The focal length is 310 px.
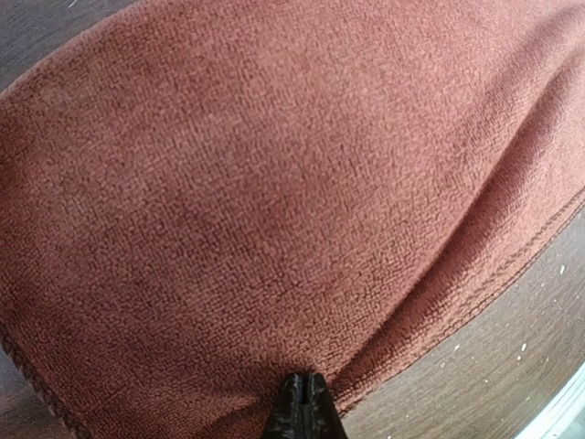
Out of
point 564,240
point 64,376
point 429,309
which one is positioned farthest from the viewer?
point 564,240

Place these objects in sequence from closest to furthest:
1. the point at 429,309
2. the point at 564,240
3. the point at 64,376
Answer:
the point at 64,376 < the point at 429,309 < the point at 564,240

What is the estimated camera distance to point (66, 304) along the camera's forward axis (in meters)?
0.071

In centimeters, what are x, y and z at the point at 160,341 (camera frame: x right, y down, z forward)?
(-4.2, 3.4, 8.1)

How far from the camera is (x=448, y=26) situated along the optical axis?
89 mm

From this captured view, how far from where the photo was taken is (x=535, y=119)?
0.352 ft

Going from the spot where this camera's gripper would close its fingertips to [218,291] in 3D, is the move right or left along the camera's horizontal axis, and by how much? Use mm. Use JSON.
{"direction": "left", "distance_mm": 24}

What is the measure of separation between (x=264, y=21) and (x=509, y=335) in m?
0.174

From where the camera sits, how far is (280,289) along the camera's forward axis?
0.289 feet

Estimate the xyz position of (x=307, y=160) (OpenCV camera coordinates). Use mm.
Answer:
(2, -19, 83)

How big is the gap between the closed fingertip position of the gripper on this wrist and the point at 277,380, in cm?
0.9

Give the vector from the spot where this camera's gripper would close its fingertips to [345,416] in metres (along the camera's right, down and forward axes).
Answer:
(0.017, 0.023, 0.014)

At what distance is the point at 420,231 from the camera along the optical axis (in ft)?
0.323

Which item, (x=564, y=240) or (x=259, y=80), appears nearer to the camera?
(x=259, y=80)

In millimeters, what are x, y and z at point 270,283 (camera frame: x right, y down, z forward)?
(-9, 16, 87)

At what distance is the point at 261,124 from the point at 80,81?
0.173ft

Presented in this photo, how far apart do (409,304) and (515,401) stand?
0.498 ft

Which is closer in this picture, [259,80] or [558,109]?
[259,80]

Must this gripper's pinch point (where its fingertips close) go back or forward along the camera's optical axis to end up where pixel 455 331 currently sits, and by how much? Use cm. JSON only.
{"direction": "forward", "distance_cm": 2.0}

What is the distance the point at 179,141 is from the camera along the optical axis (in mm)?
73

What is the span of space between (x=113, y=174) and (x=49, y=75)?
36 millimetres

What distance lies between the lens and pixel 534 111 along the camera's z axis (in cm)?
10.7

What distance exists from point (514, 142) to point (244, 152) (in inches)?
4.35

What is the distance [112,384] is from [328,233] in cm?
8.6

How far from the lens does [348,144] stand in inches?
3.38

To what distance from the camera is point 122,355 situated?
0.258 ft

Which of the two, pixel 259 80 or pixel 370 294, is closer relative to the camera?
pixel 259 80
